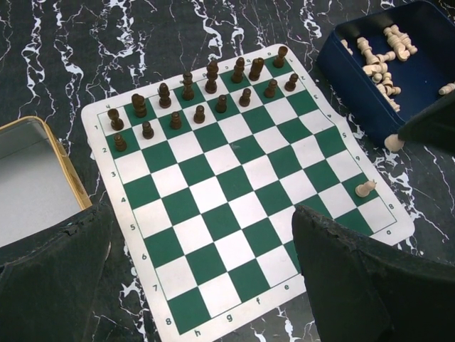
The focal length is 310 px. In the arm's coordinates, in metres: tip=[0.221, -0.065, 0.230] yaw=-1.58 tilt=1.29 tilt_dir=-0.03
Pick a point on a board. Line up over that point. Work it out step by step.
Board: pixel (207, 183)
Spot straight below the gripper: (191, 266)
Gap right in the picture ≈ 0.020 m
Gap up in the picture ≈ 0.101 m
Picture right, in the arm's axes = (cos(yaw), sin(yaw)) = (cos(-1.58), sin(-1.58)) = (-0.009, -1.000)
Picture up, in the arm's axes = (-sin(yaw), cos(yaw)) = (1.000, -0.009)
Move = gap right · picture right + gap up · picture up = 0.020 · (-0.009, -1.000) + 0.101 · (1.000, -0.009) = (0.101, -0.021) m
Goal = tip + move = (0.221, -0.065) + (0.101, -0.021) = (0.322, -0.086) m
Distance to move = √(0.101² + (-0.021)²) = 0.103 m
Already lined up (within 0.02 m)? 0.103 ≥ 0.02, so no
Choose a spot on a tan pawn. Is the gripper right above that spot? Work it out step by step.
Tan pawn: pixel (365, 188)
Spot straight below the gripper: (191, 266)
Gap right in the picture ≈ 0.215 m
Gap up in the picture ≈ 0.093 m
Picture right, in the arm's axes = (cos(yaw), sin(yaw)) = (cos(-1.58), sin(-1.58)) = (-0.009, -1.000)
Picture up, in the arm's axes = (-sin(yaw), cos(yaw)) = (1.000, -0.009)
Move = gap right · picture right + gap up · picture up = 0.215 · (-0.009, -1.000) + 0.093 · (1.000, -0.009) = (0.091, -0.216) m
Goal = tip + move = (0.221, -0.065) + (0.091, -0.216) = (0.312, -0.281) m
Distance to move = √(0.091² + (-0.216)²) = 0.234 m
Lined up (within 0.02 m)? 0.234 ≥ 0.02, so no
